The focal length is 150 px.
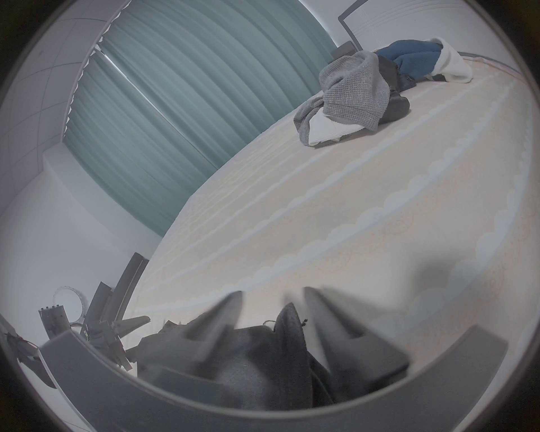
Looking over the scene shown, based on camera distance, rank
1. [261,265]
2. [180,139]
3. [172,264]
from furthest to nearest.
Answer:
1. [180,139]
2. [172,264]
3. [261,265]

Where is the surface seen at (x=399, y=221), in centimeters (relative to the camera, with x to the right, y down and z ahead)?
(9.8, 0.4, 8.8)

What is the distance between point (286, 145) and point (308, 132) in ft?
0.408

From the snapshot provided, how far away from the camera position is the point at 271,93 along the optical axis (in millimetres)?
1070

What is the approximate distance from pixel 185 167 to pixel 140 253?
150.2 cm

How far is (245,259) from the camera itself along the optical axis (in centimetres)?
17.8

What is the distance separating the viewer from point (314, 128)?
0.238 metres

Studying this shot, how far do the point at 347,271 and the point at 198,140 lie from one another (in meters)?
1.630

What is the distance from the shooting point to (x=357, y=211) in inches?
4.71

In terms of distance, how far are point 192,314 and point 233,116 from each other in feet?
4.875

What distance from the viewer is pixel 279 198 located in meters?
0.221

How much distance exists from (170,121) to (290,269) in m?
1.732

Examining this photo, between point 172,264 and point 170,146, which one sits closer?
point 172,264

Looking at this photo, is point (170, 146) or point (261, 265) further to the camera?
point (170, 146)

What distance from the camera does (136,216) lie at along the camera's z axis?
1.816 meters

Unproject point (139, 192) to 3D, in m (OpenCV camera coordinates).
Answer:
(-1.777, -0.320, 1.579)

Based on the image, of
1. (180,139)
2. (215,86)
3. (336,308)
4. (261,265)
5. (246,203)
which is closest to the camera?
(336,308)

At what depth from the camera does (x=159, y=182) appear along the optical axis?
152.7cm

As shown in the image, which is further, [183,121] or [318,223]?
[183,121]

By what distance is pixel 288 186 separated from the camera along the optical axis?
22.5cm

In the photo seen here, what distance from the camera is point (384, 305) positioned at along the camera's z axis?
0.215ft

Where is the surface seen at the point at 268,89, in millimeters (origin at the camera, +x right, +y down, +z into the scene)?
(-9, -1121, 1050)

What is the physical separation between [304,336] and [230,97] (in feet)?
5.110
